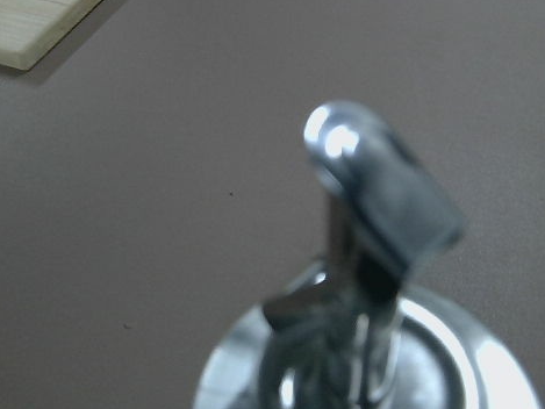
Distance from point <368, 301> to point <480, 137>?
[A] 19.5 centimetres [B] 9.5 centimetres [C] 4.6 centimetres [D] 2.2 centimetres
A
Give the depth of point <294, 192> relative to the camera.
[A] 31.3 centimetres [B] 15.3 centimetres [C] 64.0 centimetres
A
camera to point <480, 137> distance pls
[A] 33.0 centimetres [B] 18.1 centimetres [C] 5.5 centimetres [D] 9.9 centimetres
A
